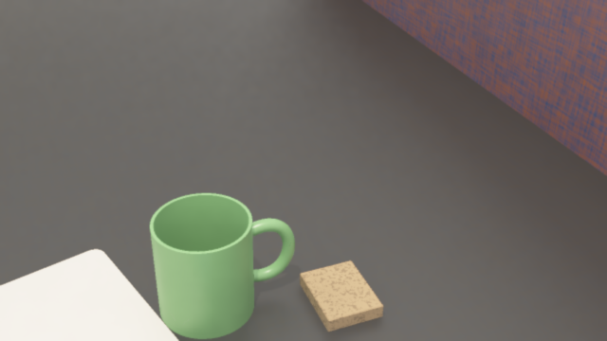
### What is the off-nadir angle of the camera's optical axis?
58 deg

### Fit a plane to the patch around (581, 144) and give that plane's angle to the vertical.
0 deg

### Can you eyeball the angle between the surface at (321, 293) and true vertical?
90 deg

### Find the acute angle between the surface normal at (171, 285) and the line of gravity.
90 deg

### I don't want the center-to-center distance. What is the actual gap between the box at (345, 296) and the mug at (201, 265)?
0.018 m

